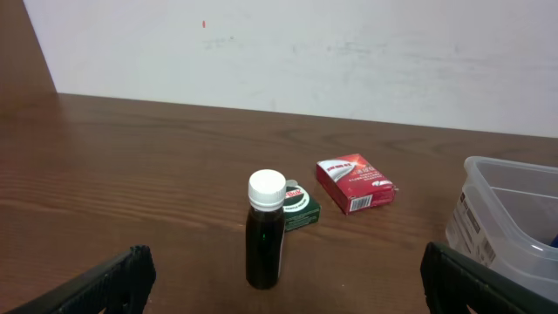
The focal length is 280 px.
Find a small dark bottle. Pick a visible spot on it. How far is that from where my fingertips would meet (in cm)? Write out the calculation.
Where the fingertips would meet: at (277, 257), depth ≈ 9.5 cm
Small dark bottle: at (266, 184), depth ≈ 21.4 cm
Ahead = object depth - fingertip depth = 21.4 - 9.5 = 11.9 cm
Right of the fingertips ≈ -1.0 cm
Down from the fingertips ≈ -1.3 cm
Straight-line distance = √(ahead² + right² + down²) = √(11.9² + (-1.0)² + (-1.3)²) = 12.0 cm
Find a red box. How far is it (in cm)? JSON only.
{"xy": [361, 190], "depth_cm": 34.9}
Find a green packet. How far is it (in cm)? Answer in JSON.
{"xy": [301, 206], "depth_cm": 32.4}
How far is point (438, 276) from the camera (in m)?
0.084
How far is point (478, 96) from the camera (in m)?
0.559
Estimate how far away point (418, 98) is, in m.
0.572
